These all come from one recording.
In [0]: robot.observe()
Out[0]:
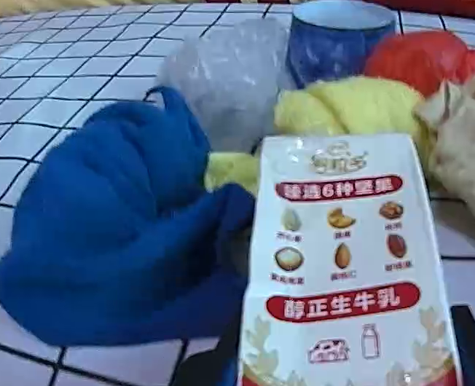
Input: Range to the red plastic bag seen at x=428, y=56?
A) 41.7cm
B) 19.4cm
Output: B
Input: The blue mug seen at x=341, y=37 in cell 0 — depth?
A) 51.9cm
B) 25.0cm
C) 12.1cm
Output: B
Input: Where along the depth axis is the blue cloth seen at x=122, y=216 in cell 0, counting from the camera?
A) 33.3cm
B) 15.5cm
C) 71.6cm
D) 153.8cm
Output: B
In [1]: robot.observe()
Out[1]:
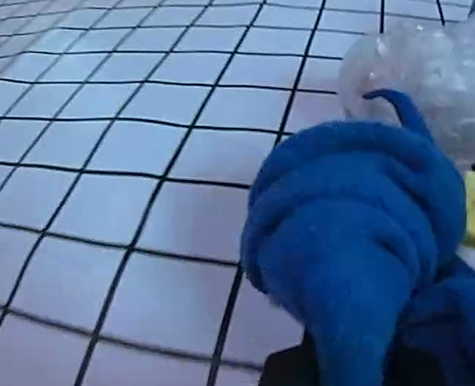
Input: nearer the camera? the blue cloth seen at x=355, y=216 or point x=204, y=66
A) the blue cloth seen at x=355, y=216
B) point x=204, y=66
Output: A
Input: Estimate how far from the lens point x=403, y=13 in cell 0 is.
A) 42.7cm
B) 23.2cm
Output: A
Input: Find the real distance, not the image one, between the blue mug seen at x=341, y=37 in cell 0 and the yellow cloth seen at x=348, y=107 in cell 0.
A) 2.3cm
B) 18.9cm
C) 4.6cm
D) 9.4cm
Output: D
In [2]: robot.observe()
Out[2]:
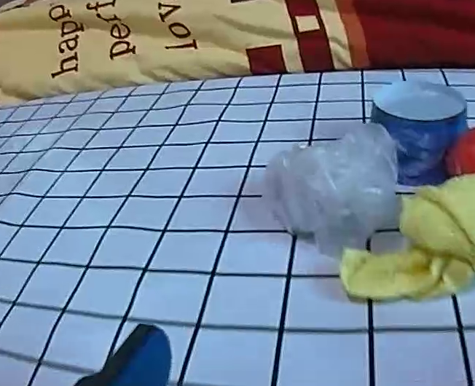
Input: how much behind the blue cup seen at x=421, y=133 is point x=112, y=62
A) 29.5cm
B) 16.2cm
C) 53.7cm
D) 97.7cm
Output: A
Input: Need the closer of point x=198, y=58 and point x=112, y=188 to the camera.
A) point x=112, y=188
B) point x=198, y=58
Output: A
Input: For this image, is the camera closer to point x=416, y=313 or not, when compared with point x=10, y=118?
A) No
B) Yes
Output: B
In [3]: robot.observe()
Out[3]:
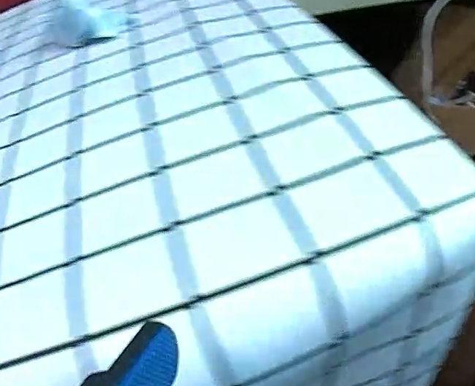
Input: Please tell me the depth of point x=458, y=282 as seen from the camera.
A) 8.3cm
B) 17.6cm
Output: B
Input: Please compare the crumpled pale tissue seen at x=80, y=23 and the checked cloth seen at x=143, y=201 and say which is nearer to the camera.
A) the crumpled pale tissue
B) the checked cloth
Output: B
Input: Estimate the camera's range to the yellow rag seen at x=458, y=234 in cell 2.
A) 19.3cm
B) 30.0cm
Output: A
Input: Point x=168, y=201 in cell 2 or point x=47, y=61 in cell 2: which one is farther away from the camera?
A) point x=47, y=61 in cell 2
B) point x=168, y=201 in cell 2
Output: A
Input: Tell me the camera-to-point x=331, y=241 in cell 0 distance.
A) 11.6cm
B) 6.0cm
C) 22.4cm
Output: A
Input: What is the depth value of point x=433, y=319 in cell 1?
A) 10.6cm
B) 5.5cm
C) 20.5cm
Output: A
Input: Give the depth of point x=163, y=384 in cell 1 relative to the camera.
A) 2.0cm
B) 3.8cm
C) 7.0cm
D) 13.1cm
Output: D
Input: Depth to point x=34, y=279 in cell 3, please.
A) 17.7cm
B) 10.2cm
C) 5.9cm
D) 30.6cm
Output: A
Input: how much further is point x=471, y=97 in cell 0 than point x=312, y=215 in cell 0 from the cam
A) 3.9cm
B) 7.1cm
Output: A
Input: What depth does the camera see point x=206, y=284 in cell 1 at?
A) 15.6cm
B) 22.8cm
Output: A
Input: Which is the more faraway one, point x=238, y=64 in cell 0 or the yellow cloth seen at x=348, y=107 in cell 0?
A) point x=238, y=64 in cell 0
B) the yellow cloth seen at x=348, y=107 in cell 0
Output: A
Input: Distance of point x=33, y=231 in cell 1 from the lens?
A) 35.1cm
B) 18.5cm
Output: B
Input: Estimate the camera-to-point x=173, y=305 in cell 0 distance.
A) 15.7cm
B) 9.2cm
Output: A
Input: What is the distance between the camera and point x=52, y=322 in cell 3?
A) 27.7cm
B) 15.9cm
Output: B
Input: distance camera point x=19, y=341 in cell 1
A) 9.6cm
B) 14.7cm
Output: B
